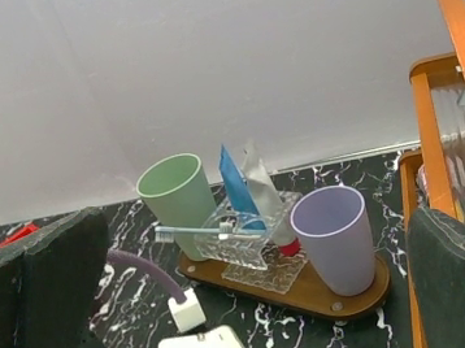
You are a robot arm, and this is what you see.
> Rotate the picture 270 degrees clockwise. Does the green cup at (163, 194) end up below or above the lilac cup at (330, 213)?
Below.
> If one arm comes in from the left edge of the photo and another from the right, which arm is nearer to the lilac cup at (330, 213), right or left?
Right.
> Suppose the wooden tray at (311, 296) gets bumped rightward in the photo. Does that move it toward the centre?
No.
